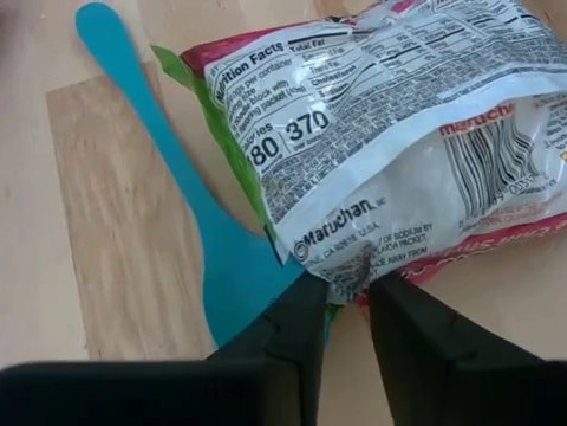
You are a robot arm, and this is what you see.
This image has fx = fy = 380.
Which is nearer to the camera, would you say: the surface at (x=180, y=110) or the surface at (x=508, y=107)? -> The surface at (x=508, y=107)
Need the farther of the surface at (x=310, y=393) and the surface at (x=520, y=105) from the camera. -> The surface at (x=520, y=105)
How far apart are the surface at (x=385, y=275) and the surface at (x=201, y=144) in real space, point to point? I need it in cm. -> 9.3 centimetres
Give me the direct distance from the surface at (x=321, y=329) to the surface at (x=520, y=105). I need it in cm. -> 7.8 centimetres
